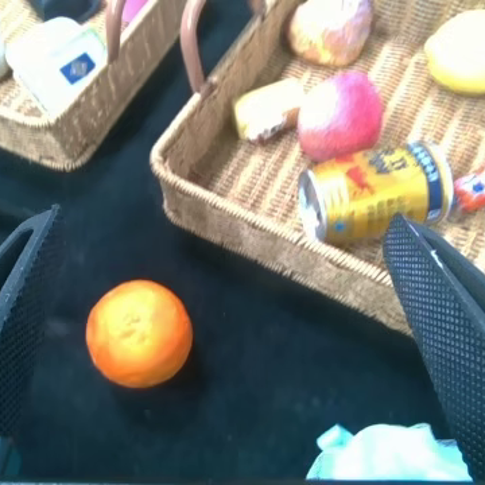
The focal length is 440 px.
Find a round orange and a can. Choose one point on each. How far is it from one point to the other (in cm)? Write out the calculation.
Round orange: at (139, 328), depth ≈ 27.8 cm
Can: at (367, 186), depth ≈ 30.3 cm
Difference in the image plane ≈ 18.0 cm
Depth difference = 30.3 - 27.8 = 2.5 cm
Distance = √(difference in the image plane² + depth difference²) = √(18.0² + 2.5²) = 18.2 cm
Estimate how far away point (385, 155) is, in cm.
31.6
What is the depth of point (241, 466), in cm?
29.4
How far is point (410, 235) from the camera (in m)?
0.114
